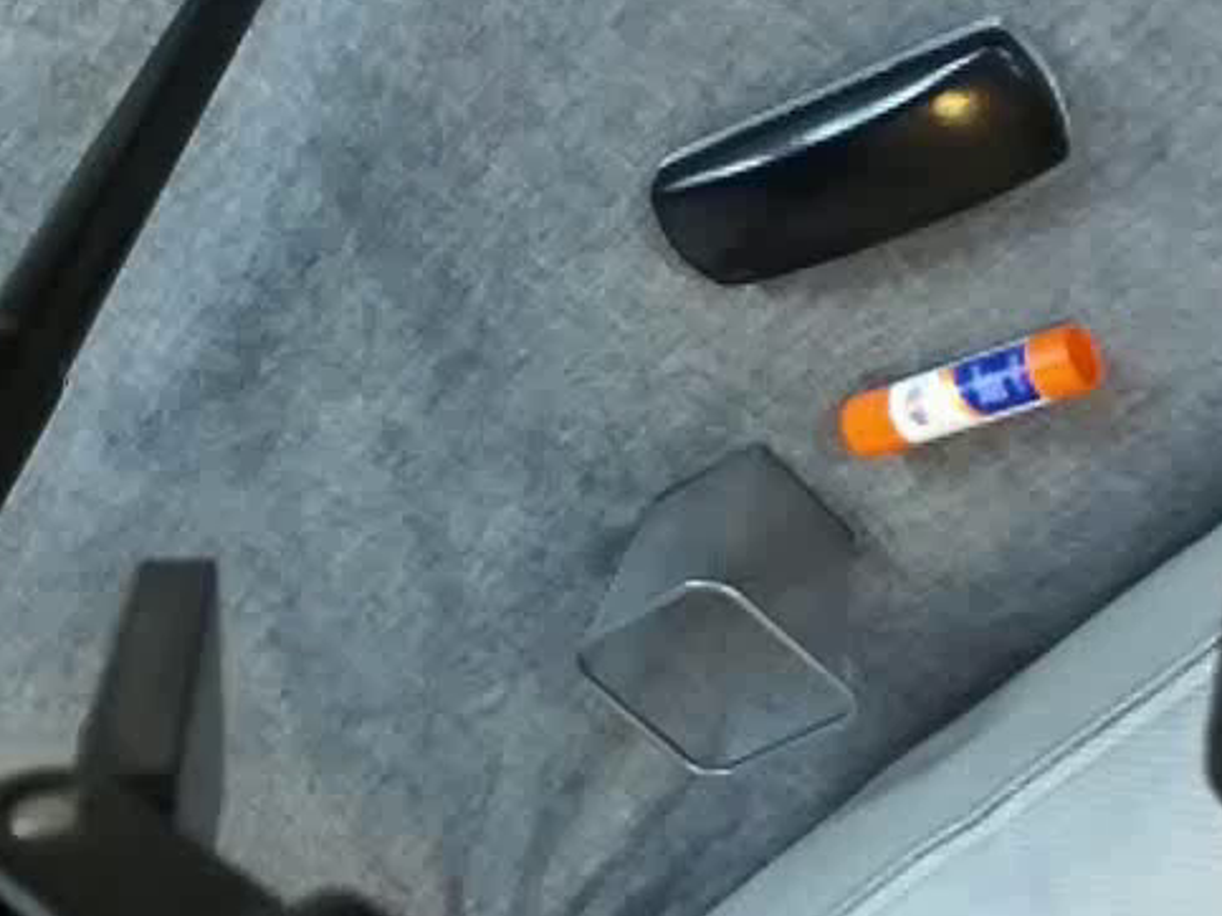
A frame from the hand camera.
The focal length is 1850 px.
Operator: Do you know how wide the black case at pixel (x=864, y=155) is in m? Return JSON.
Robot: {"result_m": 0.063}
